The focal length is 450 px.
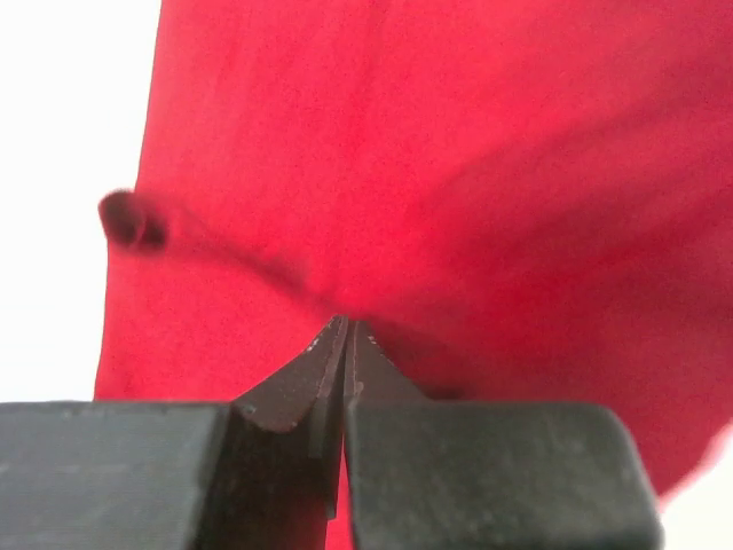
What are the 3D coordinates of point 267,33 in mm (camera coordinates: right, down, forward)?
(-42, -106, 190)

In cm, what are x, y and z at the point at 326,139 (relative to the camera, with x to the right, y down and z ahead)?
(-1.7, -6.0, 18.8)

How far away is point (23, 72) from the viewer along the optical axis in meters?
0.254

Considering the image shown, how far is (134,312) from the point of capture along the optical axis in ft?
0.833

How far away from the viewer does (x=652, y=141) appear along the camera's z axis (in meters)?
0.140

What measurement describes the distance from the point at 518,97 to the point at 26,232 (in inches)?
11.98

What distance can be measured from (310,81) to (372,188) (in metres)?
0.052

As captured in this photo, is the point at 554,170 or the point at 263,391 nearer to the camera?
the point at 263,391

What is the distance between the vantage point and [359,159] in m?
0.183

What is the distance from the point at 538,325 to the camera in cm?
16.5

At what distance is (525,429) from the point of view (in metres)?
0.033

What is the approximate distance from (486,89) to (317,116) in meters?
0.069

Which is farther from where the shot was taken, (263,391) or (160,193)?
(160,193)

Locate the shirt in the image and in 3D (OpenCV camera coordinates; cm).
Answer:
(401, 138), at (1.3, -5.6, 17.4)

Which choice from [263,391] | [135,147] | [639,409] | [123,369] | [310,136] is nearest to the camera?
[263,391]

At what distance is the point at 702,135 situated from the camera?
0.134 m

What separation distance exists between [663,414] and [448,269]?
89 millimetres

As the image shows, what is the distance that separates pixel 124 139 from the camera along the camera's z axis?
0.740 feet
